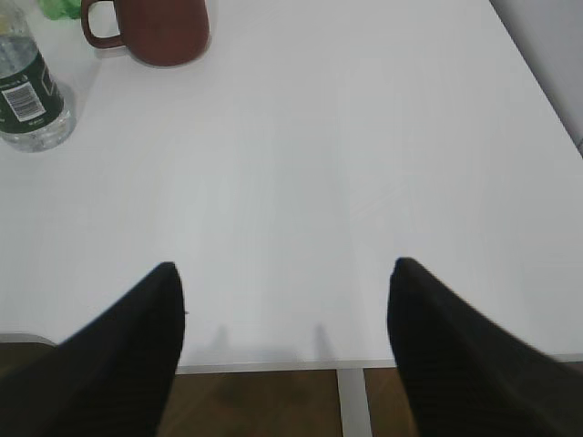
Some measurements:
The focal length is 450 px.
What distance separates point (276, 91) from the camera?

~40.6 centimeters

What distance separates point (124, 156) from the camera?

~36.1 centimeters

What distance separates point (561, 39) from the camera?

~43.2 centimeters

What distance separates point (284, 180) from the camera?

~34.2 centimeters

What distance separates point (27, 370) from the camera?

~7.1 centimeters

